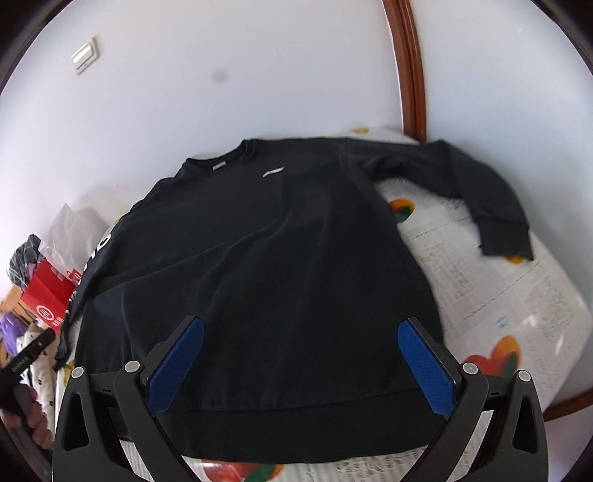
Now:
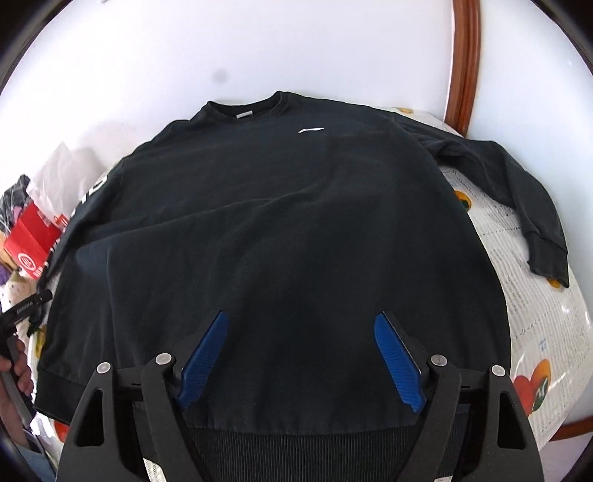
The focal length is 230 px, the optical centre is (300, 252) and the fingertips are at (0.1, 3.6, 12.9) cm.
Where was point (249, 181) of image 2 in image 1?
[222, 228]
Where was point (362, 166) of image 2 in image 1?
[308, 199]
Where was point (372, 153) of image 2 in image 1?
[317, 186]
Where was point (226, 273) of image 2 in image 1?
[206, 300]
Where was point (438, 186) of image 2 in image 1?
[371, 203]
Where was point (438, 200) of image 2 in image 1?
[370, 216]
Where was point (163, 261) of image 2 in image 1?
[162, 297]
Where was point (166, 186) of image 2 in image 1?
[160, 239]
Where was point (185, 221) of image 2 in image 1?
[175, 267]
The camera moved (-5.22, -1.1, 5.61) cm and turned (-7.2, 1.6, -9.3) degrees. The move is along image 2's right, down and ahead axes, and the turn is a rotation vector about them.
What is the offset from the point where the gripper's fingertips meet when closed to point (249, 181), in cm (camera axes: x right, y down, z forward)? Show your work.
Same point in image 1: (222, 228)
Lens distortion: small
With the camera's turn undone = (222, 228) rotated by (7.2, -1.6, 9.3) degrees = (220, 185)
Parallax in x = 220 - 249 = -29 px
Pixels from centre = 220 - 300 = -80 px
Depth = (focal length · move right - pixels from centre · move ahead) / parallax = (230 · (-5.22) - (-80) · 5.61) / (-29) = (-1200.6 - (-448.8)) / (-29) = -751.8 / (-29) = 25.9 cm
Right of the camera ≈ -6.1 cm
Down from the camera ≈ -8.4 cm
From the fingertips = (right, down, depth) - fingertips = (-6.1, -8.4, 25.9) - (0.1, 3.6, 12.9) = (-6.2, -12.0, 13.0) cm
Between the fingers? no
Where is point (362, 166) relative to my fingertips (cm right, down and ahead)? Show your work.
Same point in image 1: (308, 199)
Lens distortion: too large to triangulate
Depth ≈ 24.9 cm
Right of the camera ≈ 7.3 cm
Down from the camera ≈ -10.1 cm
From the fingertips = (right, down, depth) - fingertips = (7.3, -10.1, 24.9) - (0.1, 3.6, 12.9) = (7.2, -13.7, 12.0) cm
Between the fingers? no
